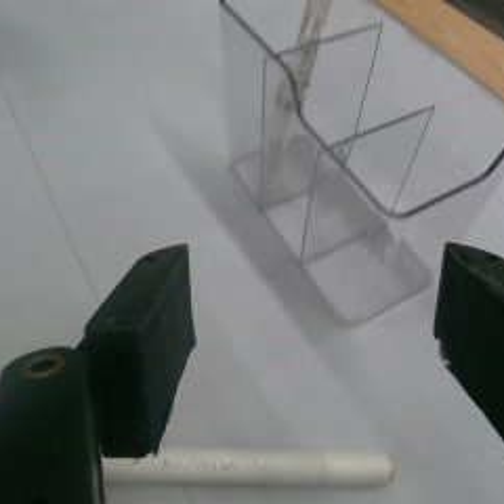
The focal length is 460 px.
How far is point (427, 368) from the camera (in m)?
0.21
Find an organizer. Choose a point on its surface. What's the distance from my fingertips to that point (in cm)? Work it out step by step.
Where the fingertips would meet: at (310, 277), depth ≈ 11.2 cm
Organizer: at (406, 164), depth ≈ 21.4 cm
Ahead = object depth − fingertip depth = 21.4 − 11.2 = 10.2 cm
Right of the fingertips ≈ 5.3 cm
Down from the fingertips ≈ -4.7 cm
Total distance = √(ahead² + right² + down²) = √(10.2² + 5.3² + (-4.7)²) = 12.4 cm
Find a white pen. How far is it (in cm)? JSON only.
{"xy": [192, 467], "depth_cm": 17.4}
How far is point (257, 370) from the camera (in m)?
0.21
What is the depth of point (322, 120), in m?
0.23
